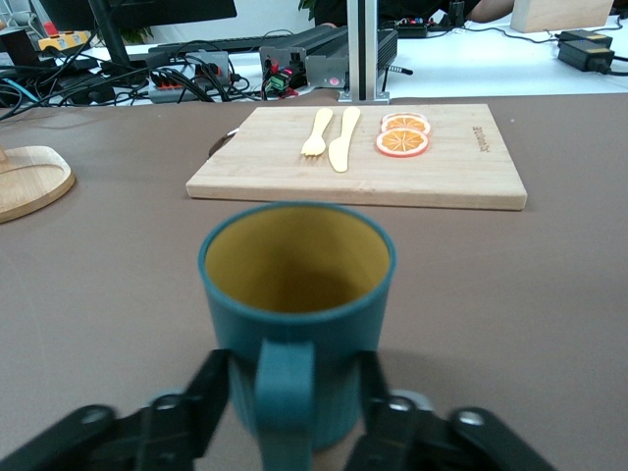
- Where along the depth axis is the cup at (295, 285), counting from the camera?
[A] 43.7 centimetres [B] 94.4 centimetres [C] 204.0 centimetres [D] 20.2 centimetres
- [D] 20.2 centimetres
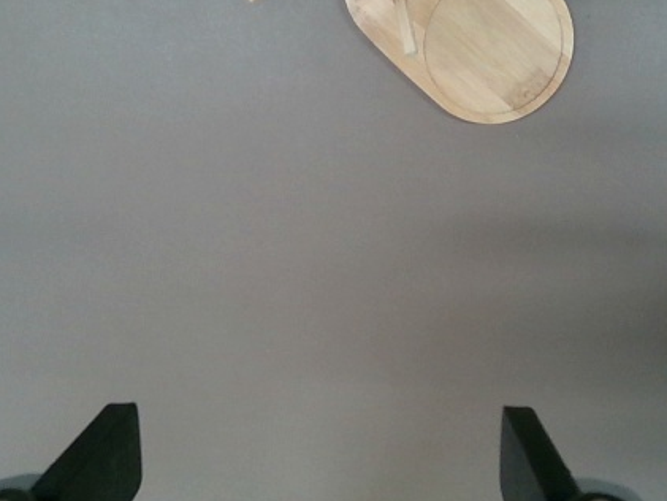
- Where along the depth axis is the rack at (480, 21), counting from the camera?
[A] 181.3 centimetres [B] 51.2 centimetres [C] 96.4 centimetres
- [B] 51.2 centimetres
